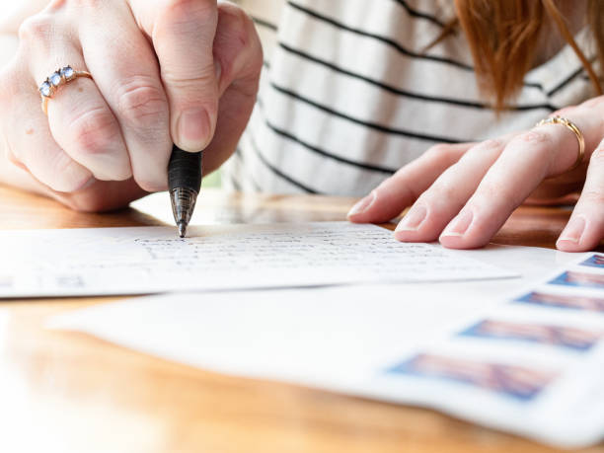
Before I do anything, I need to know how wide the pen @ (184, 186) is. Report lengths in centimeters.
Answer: About 1.1 centimeters across.
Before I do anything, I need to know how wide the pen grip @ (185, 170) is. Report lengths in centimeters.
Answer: About 1.1 centimeters across.
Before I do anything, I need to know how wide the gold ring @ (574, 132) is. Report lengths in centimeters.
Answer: About 2.0 centimeters across.
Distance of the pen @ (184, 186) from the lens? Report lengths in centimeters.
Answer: Estimated at 28.8 centimeters.
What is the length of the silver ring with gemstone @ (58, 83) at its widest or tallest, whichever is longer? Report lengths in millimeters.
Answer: It measures roughly 17 millimeters.
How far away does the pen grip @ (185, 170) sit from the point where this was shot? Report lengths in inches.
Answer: The pen grip @ (185, 170) sits about 11.5 inches away.
